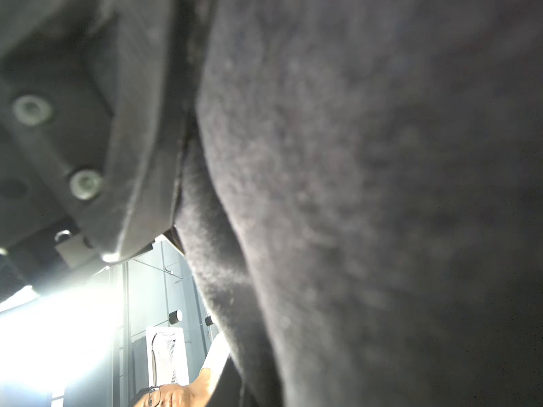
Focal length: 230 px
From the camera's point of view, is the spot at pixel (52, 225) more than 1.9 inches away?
yep
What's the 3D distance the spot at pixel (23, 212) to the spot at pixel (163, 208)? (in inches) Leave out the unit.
1.7
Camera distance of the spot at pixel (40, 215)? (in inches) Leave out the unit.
2.7
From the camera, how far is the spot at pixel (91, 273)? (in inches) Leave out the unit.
3.2
